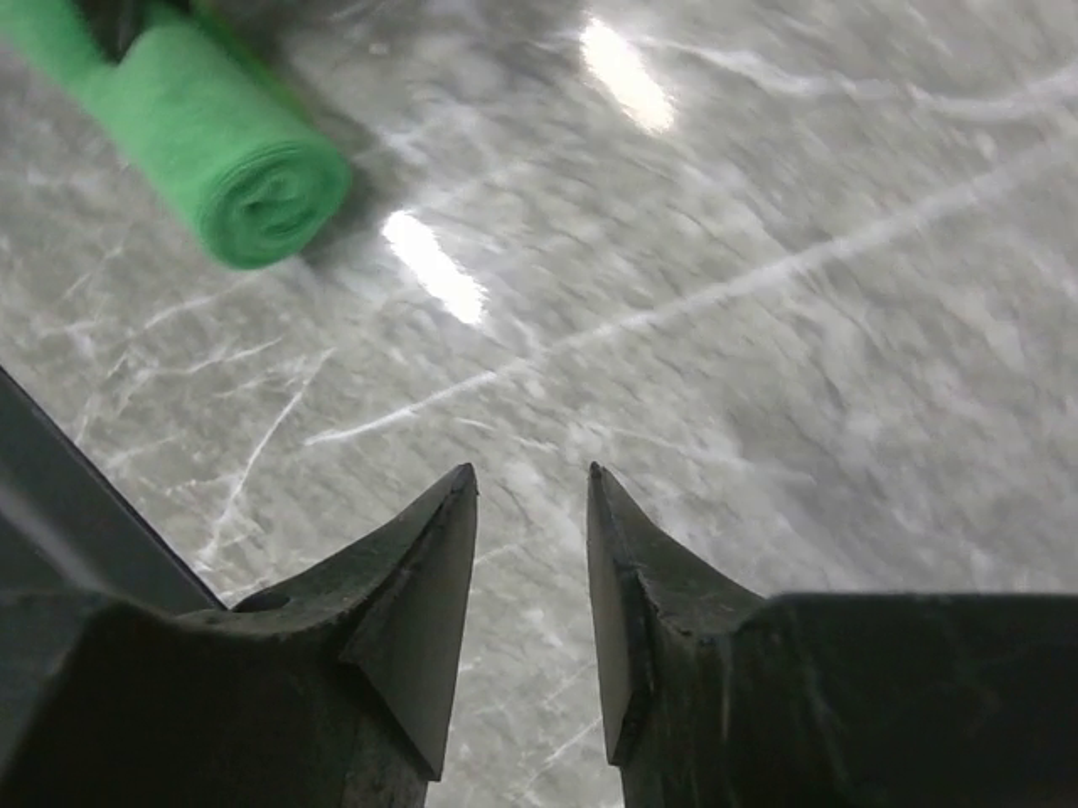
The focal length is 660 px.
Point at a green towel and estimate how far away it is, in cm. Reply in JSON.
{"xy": [238, 164], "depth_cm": 22.1}
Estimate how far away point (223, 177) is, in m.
0.221
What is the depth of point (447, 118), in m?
0.265
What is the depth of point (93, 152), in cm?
30.2
